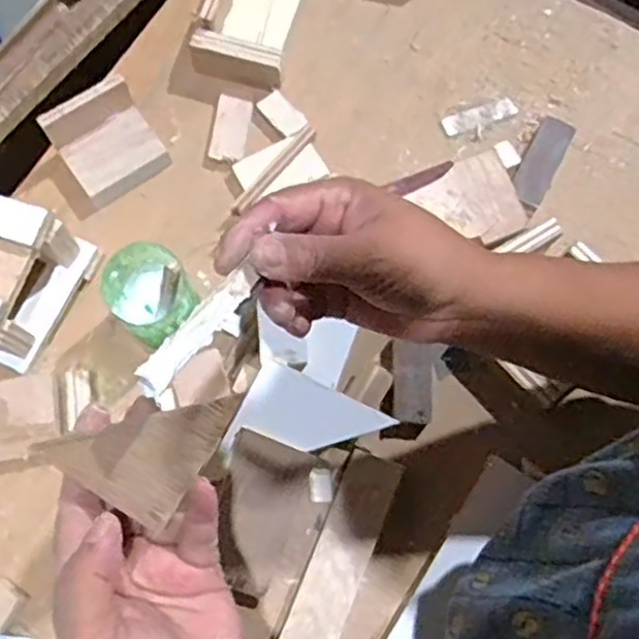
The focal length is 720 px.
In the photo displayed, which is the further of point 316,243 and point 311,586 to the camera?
point 311,586

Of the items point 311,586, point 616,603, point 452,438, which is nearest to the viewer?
point 616,603

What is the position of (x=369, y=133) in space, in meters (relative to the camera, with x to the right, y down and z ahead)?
(0.040, -0.151, 0.585)

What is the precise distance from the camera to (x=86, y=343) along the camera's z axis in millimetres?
536

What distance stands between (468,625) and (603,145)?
401 millimetres

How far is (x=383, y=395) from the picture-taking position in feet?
1.694

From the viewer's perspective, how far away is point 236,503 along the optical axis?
1.591 feet

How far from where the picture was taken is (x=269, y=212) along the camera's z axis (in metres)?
0.326

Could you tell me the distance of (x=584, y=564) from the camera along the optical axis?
31.1cm

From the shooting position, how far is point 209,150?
0.579 metres

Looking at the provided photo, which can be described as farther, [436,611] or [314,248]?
[436,611]

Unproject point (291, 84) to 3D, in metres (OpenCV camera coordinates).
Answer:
(-0.023, -0.191, 0.583)

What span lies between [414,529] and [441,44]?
394 mm

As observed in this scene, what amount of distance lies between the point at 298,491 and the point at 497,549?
151 mm

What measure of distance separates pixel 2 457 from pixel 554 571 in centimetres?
37.2

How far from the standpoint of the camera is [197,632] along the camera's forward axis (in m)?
0.309

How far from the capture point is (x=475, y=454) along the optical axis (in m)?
0.519

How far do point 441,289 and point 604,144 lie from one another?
0.334 meters

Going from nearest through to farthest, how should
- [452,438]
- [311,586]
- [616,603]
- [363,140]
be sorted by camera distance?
[616,603], [311,586], [452,438], [363,140]

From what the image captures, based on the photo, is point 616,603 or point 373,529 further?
point 373,529

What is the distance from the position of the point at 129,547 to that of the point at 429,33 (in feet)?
1.592

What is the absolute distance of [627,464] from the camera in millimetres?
335

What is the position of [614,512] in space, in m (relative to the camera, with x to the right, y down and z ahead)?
(0.132, 0.086, 0.323)
